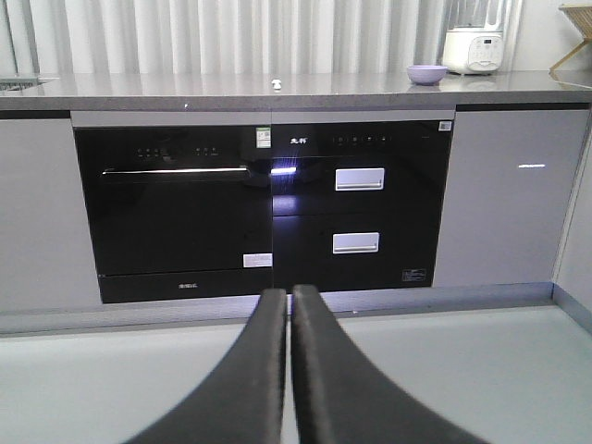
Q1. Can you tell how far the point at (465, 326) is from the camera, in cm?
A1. 170 centimeters

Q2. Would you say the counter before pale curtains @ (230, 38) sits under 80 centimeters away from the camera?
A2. No

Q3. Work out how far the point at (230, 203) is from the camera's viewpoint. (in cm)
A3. 147 centimeters

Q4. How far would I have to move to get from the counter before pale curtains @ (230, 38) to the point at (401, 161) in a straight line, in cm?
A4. 91 centimeters

